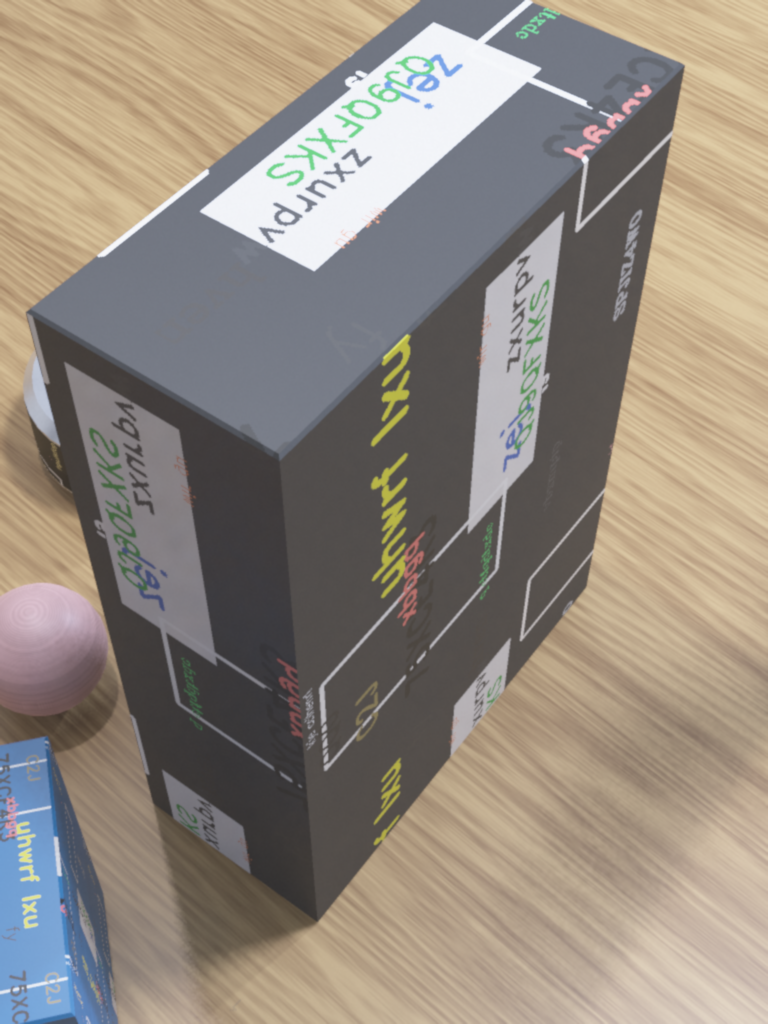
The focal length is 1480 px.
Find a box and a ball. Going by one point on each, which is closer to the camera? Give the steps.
Box: pixel (360, 419), depth ≈ 29.7 cm
Ball: pixel (49, 649), depth ≈ 46.0 cm
Compare the depths: 29.7 < 46.0
Closer to the camera: box
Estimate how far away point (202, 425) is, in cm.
28.5
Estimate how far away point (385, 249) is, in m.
0.311
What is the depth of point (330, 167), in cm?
32.7
